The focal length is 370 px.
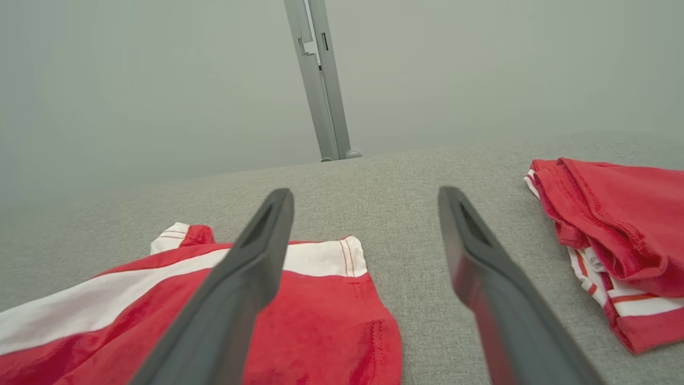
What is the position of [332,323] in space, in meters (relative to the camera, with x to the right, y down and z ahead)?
(-0.006, 0.081, 0.231)

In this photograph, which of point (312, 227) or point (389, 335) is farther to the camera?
point (312, 227)

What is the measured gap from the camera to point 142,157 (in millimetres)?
878

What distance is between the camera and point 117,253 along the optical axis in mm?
381

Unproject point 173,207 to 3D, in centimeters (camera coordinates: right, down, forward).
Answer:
(-20.5, 1.8, 45.3)

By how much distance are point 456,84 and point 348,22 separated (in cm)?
24.6

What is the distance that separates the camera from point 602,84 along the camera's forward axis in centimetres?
68.4

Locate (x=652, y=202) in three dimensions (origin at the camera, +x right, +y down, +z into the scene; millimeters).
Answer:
(226, 8, 257)

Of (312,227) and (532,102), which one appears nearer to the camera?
(312,227)

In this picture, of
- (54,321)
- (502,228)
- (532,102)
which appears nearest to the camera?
(54,321)

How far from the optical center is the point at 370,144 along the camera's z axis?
809 mm

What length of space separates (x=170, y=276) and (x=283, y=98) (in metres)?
0.576

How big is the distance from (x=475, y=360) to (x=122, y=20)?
0.851 m

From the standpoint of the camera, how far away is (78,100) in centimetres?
82.0

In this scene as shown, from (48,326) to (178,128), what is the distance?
2.204 feet

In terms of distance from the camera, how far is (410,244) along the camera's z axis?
0.311 meters

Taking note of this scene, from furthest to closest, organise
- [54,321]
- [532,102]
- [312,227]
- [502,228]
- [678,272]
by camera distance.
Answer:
[532,102]
[312,227]
[502,228]
[54,321]
[678,272]

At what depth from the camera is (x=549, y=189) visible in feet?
0.964

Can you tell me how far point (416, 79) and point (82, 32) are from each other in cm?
70.0

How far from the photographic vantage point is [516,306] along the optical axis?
71 mm

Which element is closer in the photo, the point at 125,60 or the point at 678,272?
the point at 678,272

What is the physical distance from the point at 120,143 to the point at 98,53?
0.206 meters

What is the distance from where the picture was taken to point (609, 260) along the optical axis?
0.750 feet
